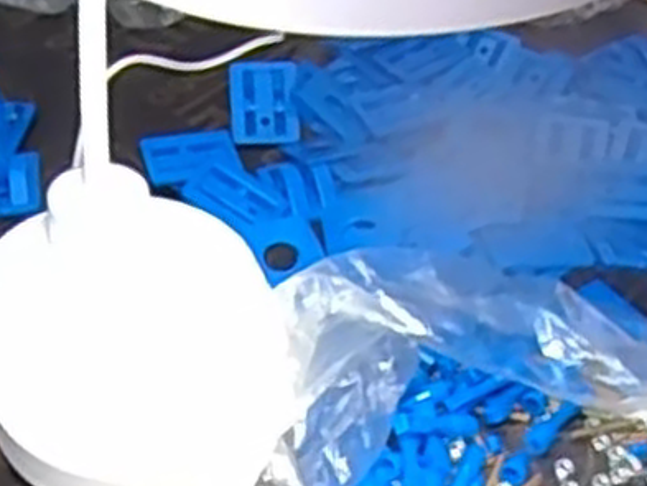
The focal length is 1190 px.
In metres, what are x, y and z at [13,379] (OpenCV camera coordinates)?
(-0.118, 0.052, 0.448)

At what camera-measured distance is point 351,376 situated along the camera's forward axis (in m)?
0.438

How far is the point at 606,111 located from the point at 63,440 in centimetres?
33.1

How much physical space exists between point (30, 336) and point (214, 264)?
8.4cm

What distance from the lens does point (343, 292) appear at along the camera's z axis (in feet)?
1.403

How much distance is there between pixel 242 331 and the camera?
48.0 centimetres

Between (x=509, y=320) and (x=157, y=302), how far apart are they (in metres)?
0.144

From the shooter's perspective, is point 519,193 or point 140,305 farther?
point 519,193

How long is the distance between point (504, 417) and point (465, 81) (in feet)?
0.751

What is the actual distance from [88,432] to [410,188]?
0.208 m

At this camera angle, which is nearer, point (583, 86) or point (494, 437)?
point (494, 437)

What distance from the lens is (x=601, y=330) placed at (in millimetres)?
499

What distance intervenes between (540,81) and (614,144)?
6.4 cm

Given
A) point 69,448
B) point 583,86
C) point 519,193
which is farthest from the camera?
point 583,86

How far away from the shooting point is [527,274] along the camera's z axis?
0.526 meters

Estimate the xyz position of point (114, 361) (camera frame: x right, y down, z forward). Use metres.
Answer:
(-0.082, 0.047, 0.465)

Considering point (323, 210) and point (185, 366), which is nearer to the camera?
point (185, 366)

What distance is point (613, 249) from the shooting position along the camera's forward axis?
21.18 inches

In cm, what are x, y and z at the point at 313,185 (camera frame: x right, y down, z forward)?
(-0.5, -2.8, 57.6)

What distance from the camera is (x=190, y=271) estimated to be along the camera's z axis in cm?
50.1

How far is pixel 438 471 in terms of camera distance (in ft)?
1.458

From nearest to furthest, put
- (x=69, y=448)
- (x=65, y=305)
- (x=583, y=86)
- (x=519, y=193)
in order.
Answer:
1. (x=69, y=448)
2. (x=65, y=305)
3. (x=519, y=193)
4. (x=583, y=86)

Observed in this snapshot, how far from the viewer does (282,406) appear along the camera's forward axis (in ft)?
1.506
